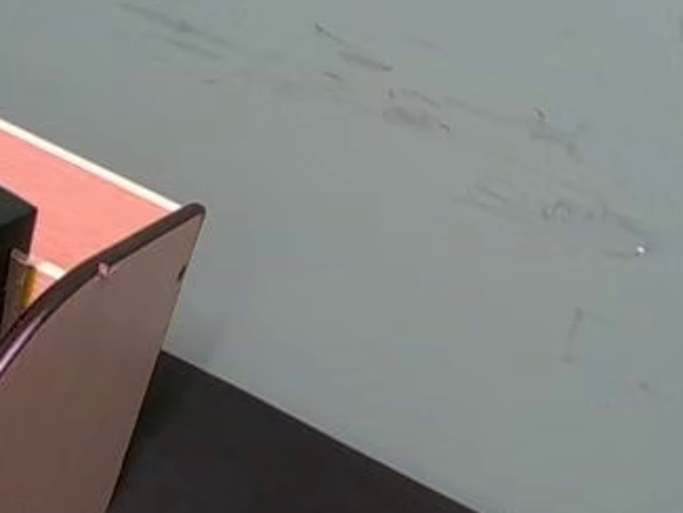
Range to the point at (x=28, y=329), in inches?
7.4 in, roughly.
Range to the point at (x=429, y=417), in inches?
16.8 in, roughly.
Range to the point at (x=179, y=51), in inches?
16.1 in, roughly.
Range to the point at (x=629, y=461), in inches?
15.9 in, roughly.
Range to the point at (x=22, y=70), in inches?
17.1 in, roughly.
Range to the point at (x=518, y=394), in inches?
16.2 in, roughly.
